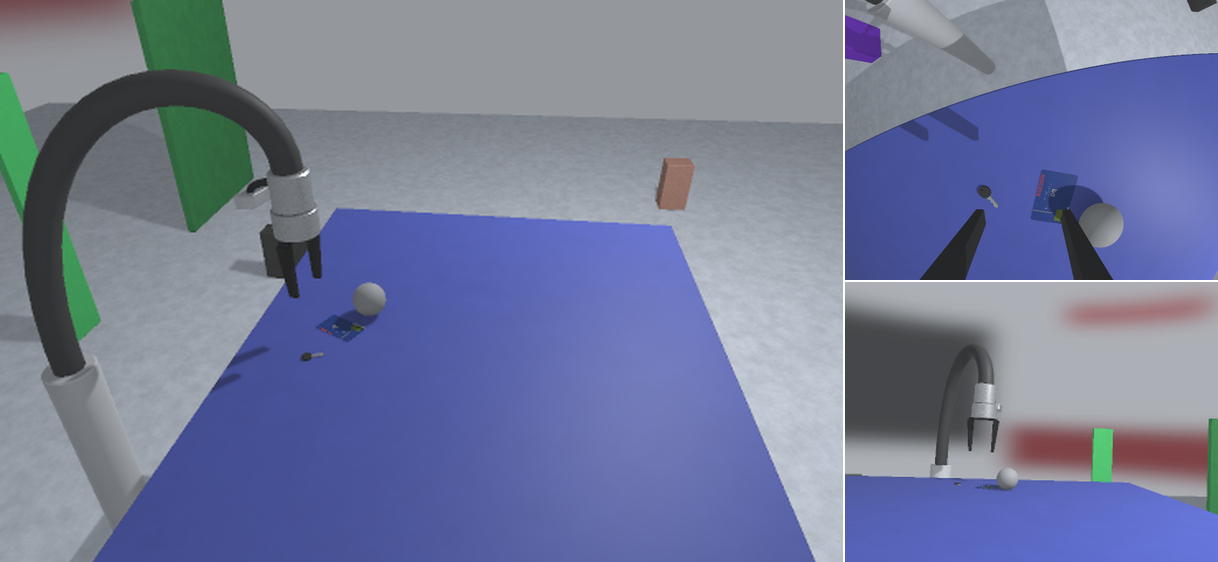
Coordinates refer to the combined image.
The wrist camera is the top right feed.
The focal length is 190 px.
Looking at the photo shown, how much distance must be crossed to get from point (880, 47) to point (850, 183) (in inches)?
52.34

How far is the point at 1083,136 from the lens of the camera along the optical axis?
9.94 inches

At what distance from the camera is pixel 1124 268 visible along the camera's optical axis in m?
0.301

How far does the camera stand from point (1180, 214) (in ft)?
0.906

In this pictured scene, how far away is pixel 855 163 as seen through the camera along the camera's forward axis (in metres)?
0.273

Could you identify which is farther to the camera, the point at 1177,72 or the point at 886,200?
the point at 886,200

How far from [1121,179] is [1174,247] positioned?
26.6cm

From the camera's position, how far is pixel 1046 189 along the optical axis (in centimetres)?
26.7

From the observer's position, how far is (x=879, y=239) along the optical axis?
309 mm

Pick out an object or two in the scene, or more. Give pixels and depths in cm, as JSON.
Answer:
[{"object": "key", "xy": [987, 195], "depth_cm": 26.9}, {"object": "card", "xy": [1053, 196], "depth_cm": 26.9}, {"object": "ball", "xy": [1101, 224], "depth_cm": 21.4}]

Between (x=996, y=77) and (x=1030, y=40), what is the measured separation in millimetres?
299

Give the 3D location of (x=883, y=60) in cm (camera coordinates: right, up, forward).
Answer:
(-112.9, 60.7, 103.2)

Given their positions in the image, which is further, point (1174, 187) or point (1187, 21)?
point (1187, 21)

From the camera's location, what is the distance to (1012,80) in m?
1.057

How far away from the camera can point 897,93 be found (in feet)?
3.544

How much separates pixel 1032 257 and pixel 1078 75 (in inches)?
12.23

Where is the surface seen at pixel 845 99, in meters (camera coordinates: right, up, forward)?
(-1.697, 0.375, 1.089)

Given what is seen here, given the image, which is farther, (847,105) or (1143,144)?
(847,105)
